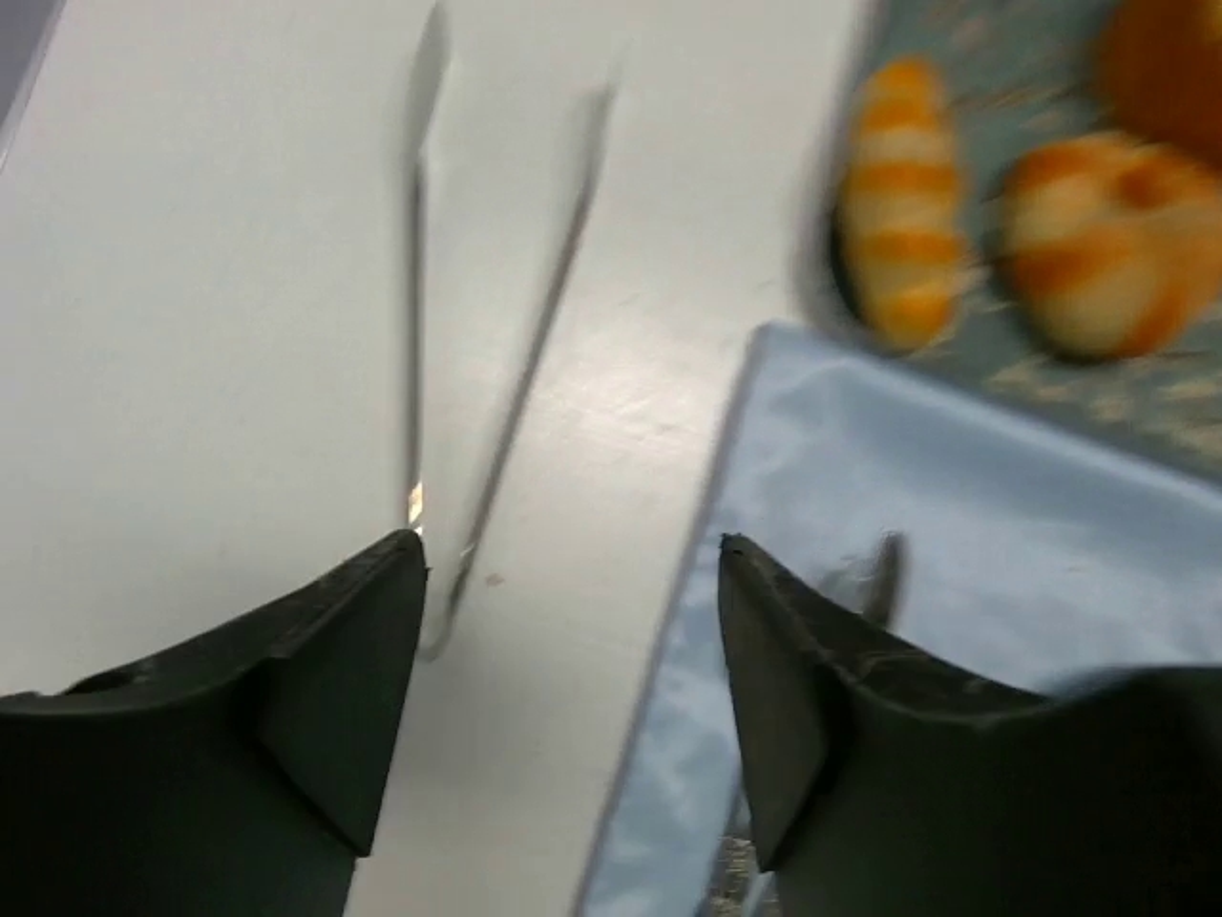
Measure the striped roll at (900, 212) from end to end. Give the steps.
Physical size ≈ 12.8 cm
Opposite edges: (887, 64), (913, 351)
Apparent size = sqrt((913 - 887)^2 + (351 - 64)^2) = 288 px
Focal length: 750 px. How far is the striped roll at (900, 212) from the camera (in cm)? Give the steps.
Distance = focal length * physical size / apparent size = 750 * 12.8 / 288 = 33.3 cm
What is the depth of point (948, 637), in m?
0.350
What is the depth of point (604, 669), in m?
0.329
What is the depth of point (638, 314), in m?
0.337
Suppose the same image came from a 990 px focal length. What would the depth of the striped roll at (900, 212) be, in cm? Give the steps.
Distance = focal length * physical size / apparent size = 990 * 12.8 / 288 = 44.0 cm
